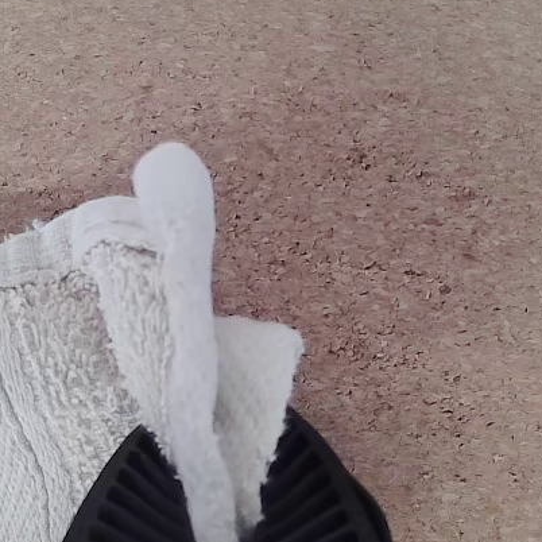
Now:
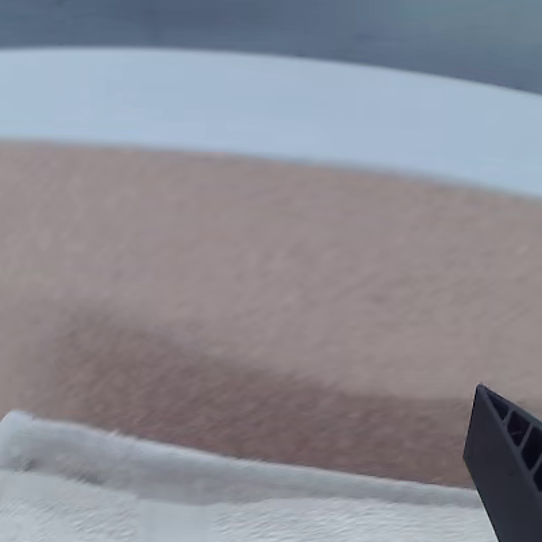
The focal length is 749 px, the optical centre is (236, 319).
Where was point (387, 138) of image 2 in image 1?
out of view
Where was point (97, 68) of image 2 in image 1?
out of view
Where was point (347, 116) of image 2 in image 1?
out of view
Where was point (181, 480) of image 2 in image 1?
out of view
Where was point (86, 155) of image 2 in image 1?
out of view
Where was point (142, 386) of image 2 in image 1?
out of view
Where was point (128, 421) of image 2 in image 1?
out of view
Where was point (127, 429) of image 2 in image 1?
out of view
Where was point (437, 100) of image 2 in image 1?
out of view
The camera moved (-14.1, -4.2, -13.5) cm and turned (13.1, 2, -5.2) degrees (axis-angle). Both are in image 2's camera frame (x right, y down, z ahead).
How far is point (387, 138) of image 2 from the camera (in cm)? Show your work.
Match in image 1: out of view, so can't triangulate
Estimated depth ≈ 30.7 cm
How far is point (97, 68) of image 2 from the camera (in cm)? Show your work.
Match in image 1: out of view, so can't triangulate
Estimated depth ≈ 32.2 cm
